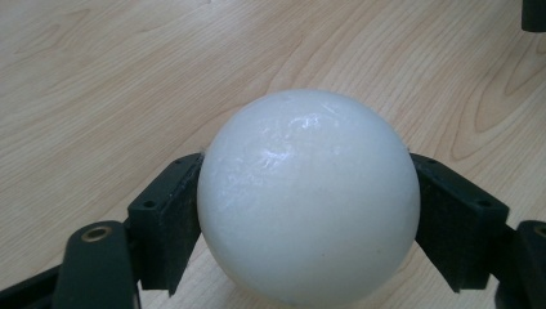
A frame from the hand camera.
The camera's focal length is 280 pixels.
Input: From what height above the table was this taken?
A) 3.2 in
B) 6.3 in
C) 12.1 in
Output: B) 6.3 in
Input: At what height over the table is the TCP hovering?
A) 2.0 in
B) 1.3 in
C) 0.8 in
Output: A) 2.0 in
